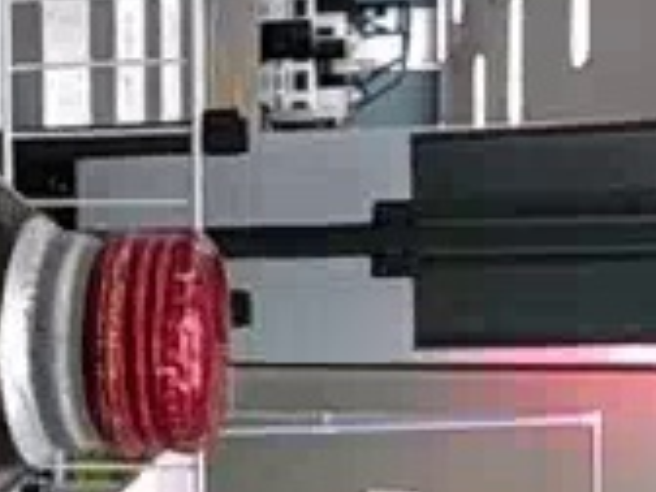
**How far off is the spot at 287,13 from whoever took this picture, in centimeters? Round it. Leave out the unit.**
895

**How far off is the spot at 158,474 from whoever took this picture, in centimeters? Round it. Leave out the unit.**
115

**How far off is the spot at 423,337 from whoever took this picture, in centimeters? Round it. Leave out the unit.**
135

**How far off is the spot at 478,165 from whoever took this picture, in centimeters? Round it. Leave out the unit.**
134

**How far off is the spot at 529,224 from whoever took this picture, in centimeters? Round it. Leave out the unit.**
125

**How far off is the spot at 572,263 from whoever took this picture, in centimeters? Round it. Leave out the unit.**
129

